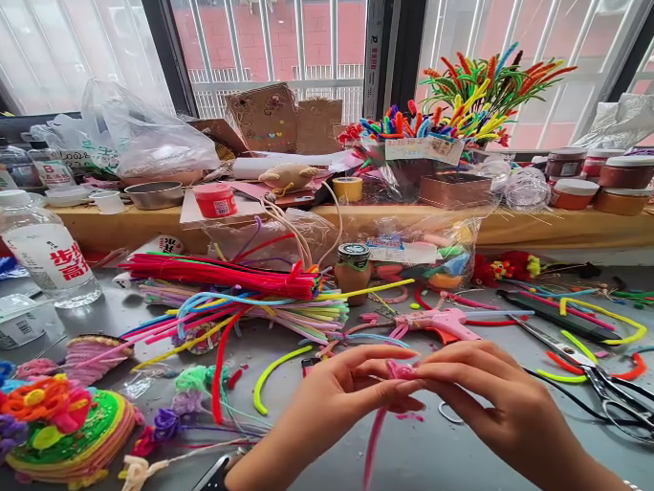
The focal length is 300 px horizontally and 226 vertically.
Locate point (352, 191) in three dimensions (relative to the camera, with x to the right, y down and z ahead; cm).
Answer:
(5.0, -14.1, 58.9)

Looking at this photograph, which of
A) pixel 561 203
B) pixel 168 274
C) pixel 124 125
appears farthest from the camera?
pixel 124 125

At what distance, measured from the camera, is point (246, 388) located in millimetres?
326

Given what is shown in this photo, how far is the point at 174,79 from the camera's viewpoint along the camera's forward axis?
3.139 ft

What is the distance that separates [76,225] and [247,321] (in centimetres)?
45.6

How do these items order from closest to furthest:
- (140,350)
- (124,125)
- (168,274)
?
1. (140,350)
2. (168,274)
3. (124,125)

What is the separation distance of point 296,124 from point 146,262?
0.832 m

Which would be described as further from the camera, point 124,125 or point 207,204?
point 124,125

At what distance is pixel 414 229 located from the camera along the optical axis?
1.607ft

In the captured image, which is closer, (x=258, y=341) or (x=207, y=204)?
(x=258, y=341)

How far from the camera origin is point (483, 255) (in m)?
0.550

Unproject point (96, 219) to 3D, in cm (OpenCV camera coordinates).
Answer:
(-43.8, -6.7, 58.1)

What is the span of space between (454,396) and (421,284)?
12.75 inches

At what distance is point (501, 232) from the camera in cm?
51.2

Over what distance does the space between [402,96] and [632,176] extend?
71.5cm

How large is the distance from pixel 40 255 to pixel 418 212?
54.2cm

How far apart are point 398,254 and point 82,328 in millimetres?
499

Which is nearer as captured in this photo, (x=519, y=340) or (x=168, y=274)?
(x=519, y=340)

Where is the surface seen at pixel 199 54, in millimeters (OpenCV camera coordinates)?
(-413, -827, 984)

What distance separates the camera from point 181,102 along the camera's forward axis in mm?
997

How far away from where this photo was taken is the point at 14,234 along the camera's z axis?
37.6 centimetres

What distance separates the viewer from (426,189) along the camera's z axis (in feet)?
1.889

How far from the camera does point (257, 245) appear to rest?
0.513 meters
